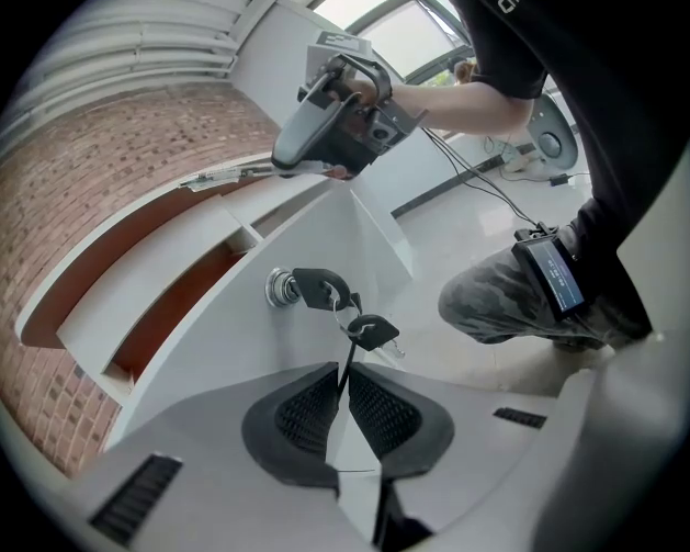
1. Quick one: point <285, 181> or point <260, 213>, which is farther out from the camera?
point <285, 181>
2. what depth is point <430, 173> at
approx. 1382 millimeters
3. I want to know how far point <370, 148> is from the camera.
approx. 171 millimeters
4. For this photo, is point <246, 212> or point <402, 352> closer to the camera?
point <246, 212>
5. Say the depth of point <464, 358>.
approx. 427 millimeters
